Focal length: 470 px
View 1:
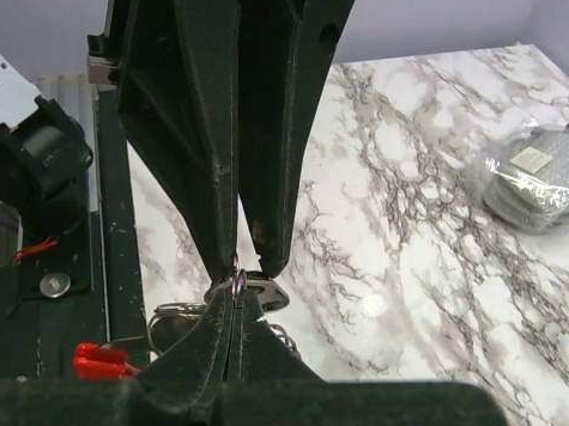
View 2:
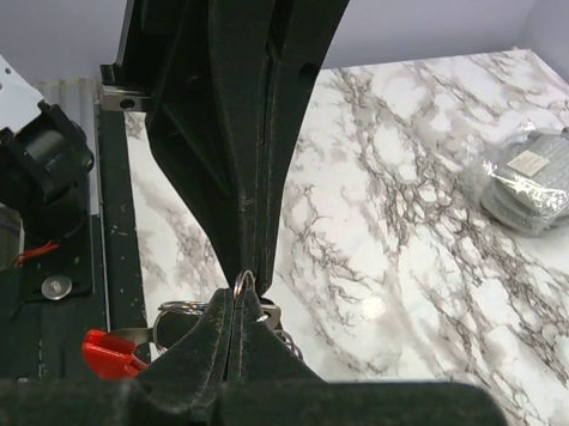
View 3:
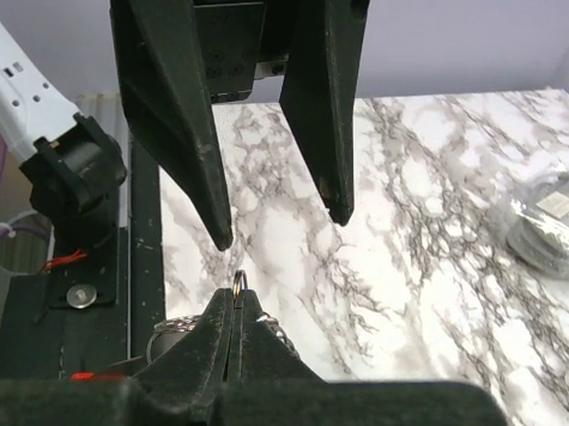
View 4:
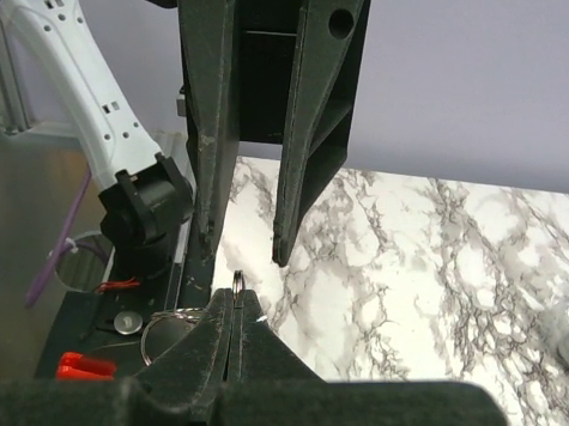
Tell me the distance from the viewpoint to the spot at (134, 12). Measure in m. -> 0.649 m
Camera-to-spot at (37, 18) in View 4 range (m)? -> 0.411 m
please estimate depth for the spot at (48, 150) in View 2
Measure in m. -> 0.418 m
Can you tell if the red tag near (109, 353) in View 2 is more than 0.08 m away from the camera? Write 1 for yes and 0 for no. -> 1
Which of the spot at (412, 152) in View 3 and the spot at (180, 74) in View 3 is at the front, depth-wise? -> The spot at (180, 74) in View 3
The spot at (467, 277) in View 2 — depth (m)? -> 0.524 m
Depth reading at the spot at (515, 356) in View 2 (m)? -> 0.464 m
